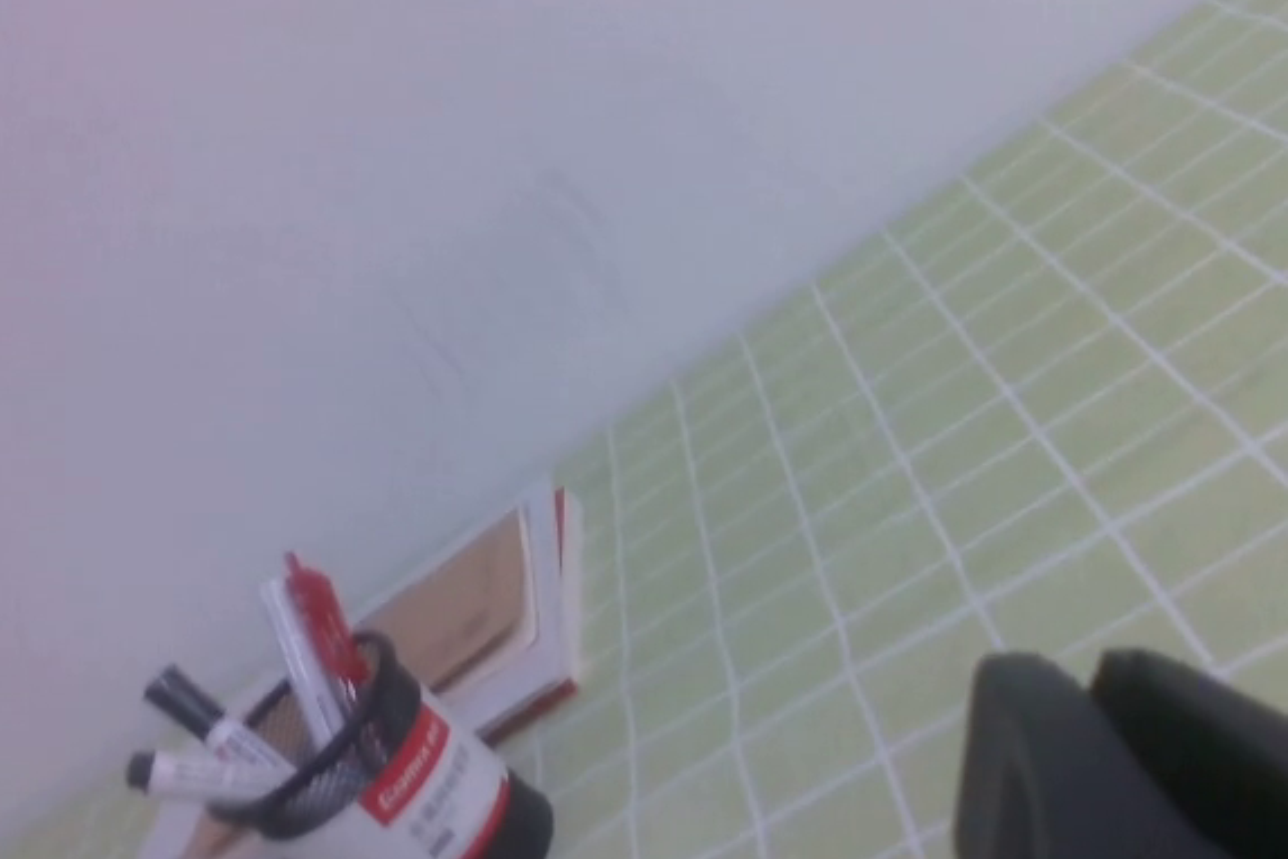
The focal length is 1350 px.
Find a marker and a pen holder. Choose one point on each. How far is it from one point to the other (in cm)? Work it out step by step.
Marker: at (160, 774), depth ≈ 47.7 cm
Pen holder: at (405, 815), depth ≈ 48.0 cm
Difference in the image plane ≈ 8.6 cm
Depth difference = 48.0 - 47.7 = 0.3 cm
Total distance = √(difference in the image plane² + depth difference²) = √(8.6² + 0.3²) = 8.6 cm
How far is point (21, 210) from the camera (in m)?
0.74
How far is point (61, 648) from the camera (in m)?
0.88
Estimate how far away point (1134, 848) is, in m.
0.08
